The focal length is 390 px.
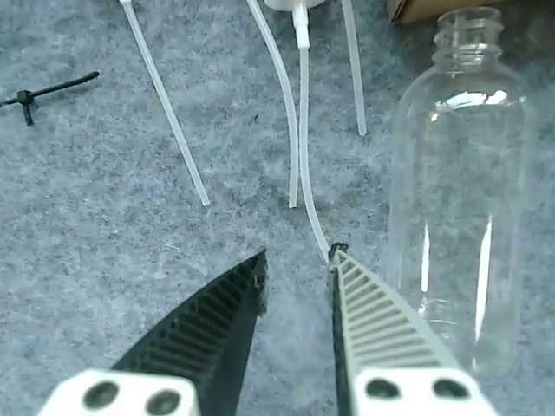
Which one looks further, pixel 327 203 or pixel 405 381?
pixel 327 203

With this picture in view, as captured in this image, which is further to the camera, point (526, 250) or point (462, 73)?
point (526, 250)

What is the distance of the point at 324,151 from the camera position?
0.496ft

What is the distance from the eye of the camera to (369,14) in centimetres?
14.1

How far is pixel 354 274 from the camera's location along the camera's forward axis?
0.12 metres

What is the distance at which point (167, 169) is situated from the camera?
0.16m

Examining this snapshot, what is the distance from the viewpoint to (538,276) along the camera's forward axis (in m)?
0.15

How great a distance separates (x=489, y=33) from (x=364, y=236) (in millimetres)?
79

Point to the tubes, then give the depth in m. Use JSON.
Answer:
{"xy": [303, 130], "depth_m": 0.151}

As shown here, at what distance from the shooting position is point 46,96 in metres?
0.16

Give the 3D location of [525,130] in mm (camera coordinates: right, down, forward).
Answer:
(89, -28, 141)

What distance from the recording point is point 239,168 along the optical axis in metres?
0.16

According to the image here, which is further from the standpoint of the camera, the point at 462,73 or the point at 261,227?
the point at 261,227

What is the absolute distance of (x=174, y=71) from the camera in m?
0.15

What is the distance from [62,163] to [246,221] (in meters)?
0.08

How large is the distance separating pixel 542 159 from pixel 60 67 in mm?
189

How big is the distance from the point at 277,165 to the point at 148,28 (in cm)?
7.3

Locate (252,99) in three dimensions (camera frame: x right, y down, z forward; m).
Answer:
(-0.009, -0.042, 0.151)
